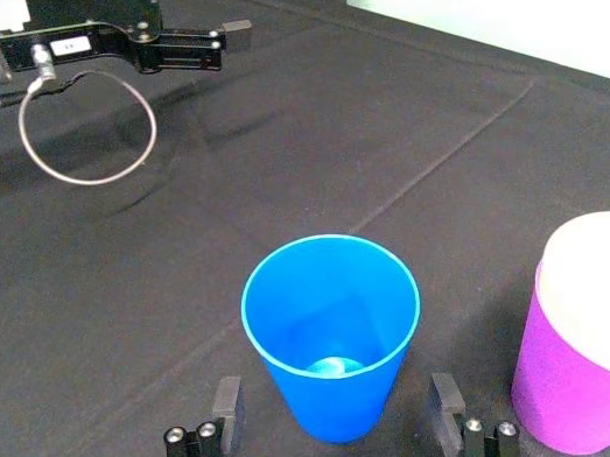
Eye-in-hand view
The upright blue cup at x=331, y=329 has a depth from the camera of 22.1 cm.
The spot at x=100, y=268 lies at roughly 29.9 cm from the camera.
The spot at x=132, y=255 has a depth from the camera of 30.5 cm.
The distance between the camera and the spot at x=533, y=112 comes out to 38.6 cm.
From the upright blue cup at x=331, y=329 to the spot at x=100, y=268 it is 16.7 cm.
The distance between the lens and the spot at x=218, y=58 is 29.8 cm.
